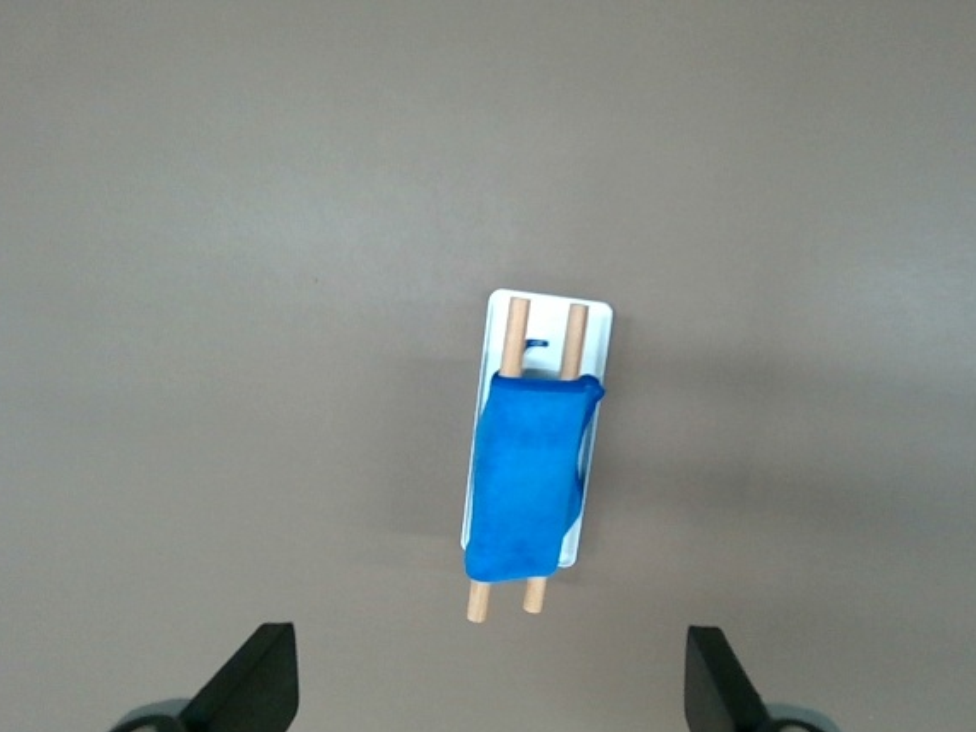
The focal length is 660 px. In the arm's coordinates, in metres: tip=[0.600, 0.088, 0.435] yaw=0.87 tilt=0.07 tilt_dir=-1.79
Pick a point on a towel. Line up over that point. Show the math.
Towel: pixel (528, 478)
Where the gripper would land: (545, 451)
Error right in the image ≈ -0.012 m
Error up in the image ≈ -0.020 m
Image right, in the arm's axes = (cos(yaw), sin(yaw)) = (cos(0.87), sin(0.87)) = (0.645, 0.764)
Image up, in the arm's axes = (-sin(yaw), cos(yaw)) = (-0.764, 0.645)
Move = error right · image right + error up · image up = -0.012 · (0.645, 0.764) + (-0.020) · (-0.764, 0.645) = (0.008, -0.022) m
New position = tip + move = (0.600, 0.088) + (0.008, -0.022) = (0.608, 0.066) m
Length of the move = √(0.008² + (-0.022)²) = 0.023 m
Lined up already (within 0.02 m)? 0.023 ≥ 0.02, so no
